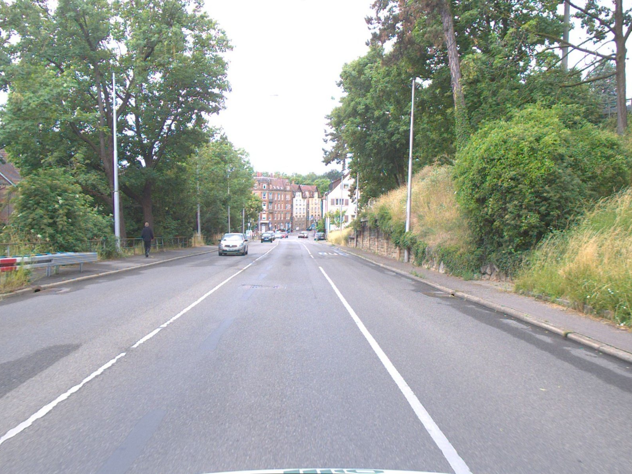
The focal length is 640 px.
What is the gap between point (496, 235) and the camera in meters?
20.3

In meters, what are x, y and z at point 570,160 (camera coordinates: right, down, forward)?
(7.54, -2.16, 19.04)

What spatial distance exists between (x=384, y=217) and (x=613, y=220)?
23.2 metres

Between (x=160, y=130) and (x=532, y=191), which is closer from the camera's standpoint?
(x=532, y=191)

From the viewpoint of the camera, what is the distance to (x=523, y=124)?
755 inches

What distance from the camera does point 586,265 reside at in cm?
1271

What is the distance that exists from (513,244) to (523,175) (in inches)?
84.3

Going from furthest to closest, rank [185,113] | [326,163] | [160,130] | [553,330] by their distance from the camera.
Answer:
[326,163] > [160,130] > [185,113] > [553,330]

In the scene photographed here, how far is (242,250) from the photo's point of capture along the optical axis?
4307 cm

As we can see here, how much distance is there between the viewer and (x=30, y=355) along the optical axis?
7.65 metres

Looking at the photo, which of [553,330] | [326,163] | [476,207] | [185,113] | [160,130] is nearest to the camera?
[553,330]

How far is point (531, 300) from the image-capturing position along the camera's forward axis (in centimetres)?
1429

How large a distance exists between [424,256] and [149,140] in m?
21.5

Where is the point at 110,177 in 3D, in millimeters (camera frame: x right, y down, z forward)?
(-11435, -3169, 35262)

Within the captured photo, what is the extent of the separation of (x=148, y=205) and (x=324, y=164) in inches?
1485

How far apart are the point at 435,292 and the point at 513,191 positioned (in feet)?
14.4

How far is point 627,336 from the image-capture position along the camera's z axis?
955cm

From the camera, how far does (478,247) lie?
21.8 metres

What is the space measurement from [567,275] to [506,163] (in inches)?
250

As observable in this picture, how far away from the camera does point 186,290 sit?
655 inches

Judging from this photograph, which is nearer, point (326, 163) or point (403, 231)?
point (403, 231)

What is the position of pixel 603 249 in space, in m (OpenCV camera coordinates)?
(6.42, 0.27, 14.39)
